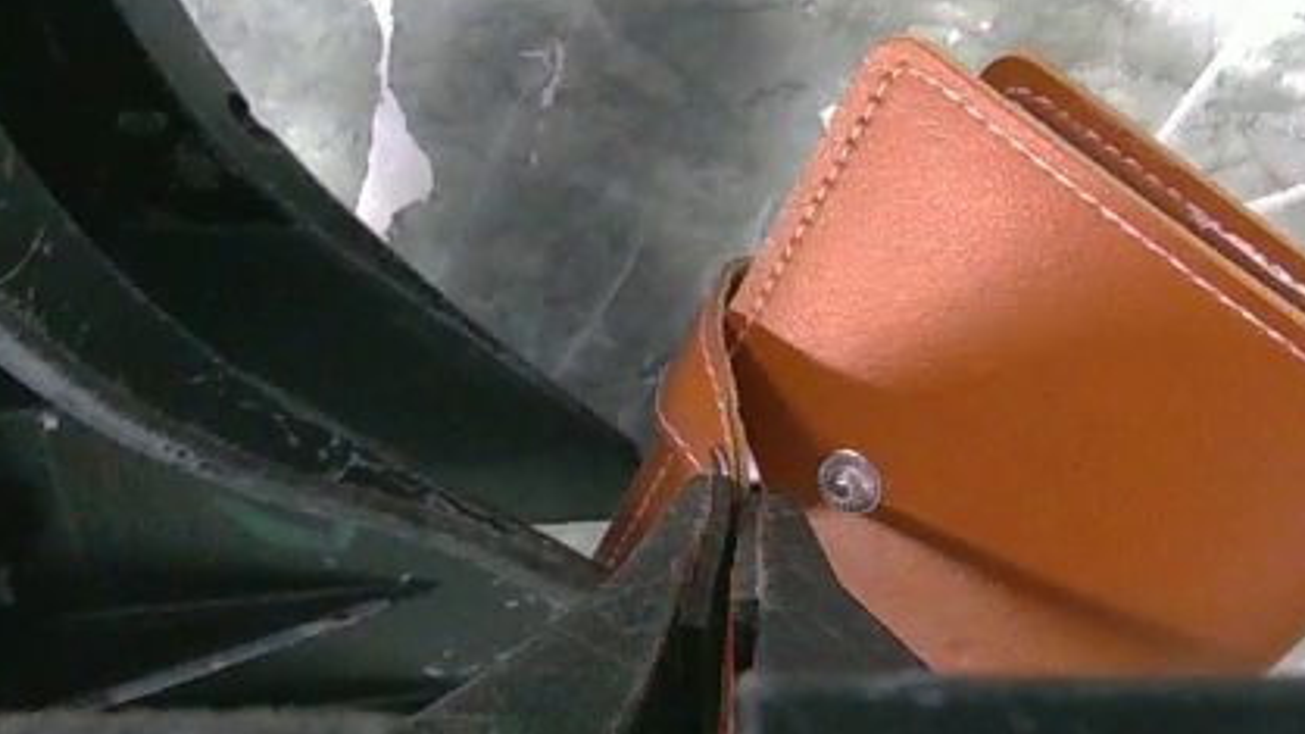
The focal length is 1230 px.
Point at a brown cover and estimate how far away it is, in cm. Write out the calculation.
Position in the image: (1147, 438)
Edge pixels: (752, 265), (1304, 631)
Size in pixels = √((1304 − 752)² + (631 − 265)²) = 662 px
Real size ≈ 7.7 cm
Depth = focal length × real size / size in pixels = 1230 × 7.7 / 662 = 14.3 cm
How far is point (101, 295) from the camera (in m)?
0.118
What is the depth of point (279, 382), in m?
0.173
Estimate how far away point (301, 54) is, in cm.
21.5
